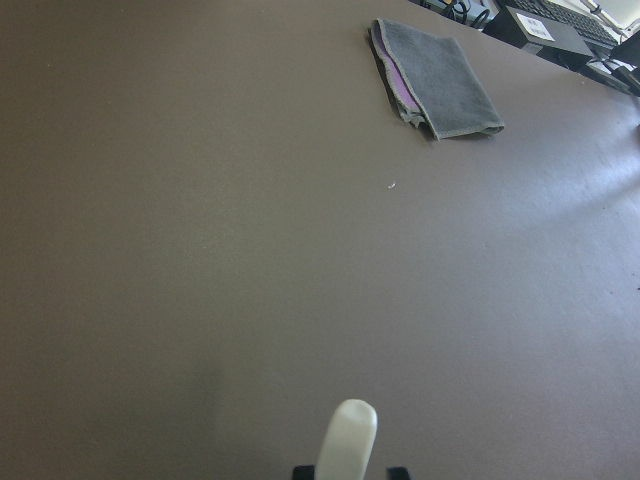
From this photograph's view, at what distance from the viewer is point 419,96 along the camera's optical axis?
42.5 centimetres

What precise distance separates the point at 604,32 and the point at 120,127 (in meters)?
1.165

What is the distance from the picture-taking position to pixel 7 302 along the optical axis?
200 mm

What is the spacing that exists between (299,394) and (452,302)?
143 millimetres

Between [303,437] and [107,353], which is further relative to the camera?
[303,437]

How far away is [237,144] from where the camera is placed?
30.5 centimetres

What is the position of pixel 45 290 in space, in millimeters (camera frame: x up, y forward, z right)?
(-22, 210, -124)

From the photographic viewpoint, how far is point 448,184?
0.399 m

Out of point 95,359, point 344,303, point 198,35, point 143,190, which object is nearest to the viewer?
point 95,359

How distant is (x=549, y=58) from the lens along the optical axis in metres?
0.780

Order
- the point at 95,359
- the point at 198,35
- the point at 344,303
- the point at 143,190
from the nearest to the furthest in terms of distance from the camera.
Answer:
the point at 95,359 → the point at 143,190 → the point at 344,303 → the point at 198,35

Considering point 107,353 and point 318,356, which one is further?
point 318,356

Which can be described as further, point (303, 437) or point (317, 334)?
point (317, 334)

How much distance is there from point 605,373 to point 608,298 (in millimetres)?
88

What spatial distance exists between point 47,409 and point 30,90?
0.169m

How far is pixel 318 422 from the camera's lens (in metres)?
0.243

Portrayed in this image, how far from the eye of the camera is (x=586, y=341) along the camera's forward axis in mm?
391

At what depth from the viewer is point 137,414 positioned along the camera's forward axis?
0.672ft

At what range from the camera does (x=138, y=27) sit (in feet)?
1.020

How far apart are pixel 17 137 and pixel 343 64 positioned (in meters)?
0.265

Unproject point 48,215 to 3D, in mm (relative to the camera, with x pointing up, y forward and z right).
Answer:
(13, 226, -132)

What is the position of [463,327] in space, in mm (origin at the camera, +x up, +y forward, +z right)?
(-60, 328, 101)

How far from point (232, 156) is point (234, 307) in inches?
4.05
